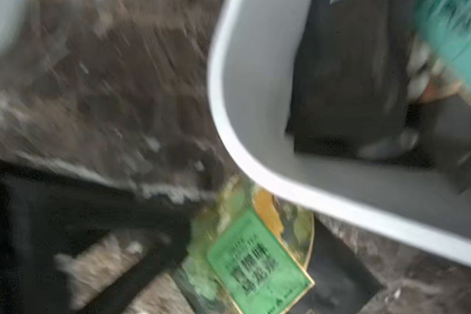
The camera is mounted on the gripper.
estimated depth of the green label seen at (265,280): 7.6 in
the green label seen at (265,280) measured width: 1.8 in
